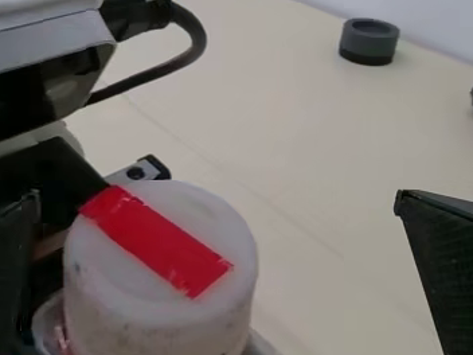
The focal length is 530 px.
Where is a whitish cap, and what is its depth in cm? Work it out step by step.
Position in the image: (159, 273)
Opposite edges: (65, 290), (253, 290)
Span in pixels = 253 - 65 = 188 px
Actual span ~ 3.7 cm
Depth = focal length * actual span / span in pixels = 530 * 3.7 / 188 = 10.4 cm
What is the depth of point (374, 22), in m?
0.62
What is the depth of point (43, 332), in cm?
12.5
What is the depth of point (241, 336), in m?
0.11
